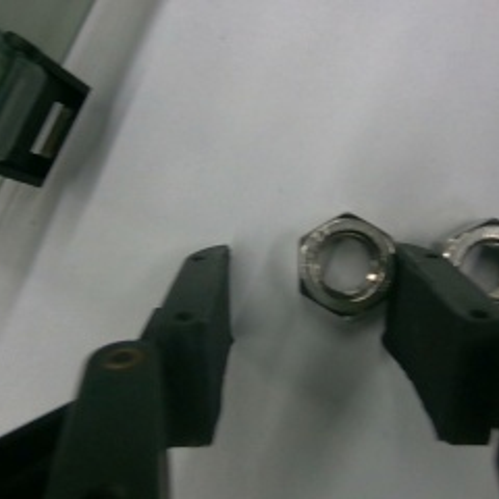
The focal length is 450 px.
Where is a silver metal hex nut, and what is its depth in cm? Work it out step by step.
Position in the image: (346, 302)
Opposite edges: (347, 215), (347, 317)
Size in the image = 317 - 215 = 102 px
Physical size ≈ 2.1 cm
Depth = focal length * physical size / size in the image = 450 * 2.1 / 102 = 9.3 cm
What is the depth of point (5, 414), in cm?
11.5
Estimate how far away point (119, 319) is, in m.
0.112
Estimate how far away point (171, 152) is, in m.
0.111
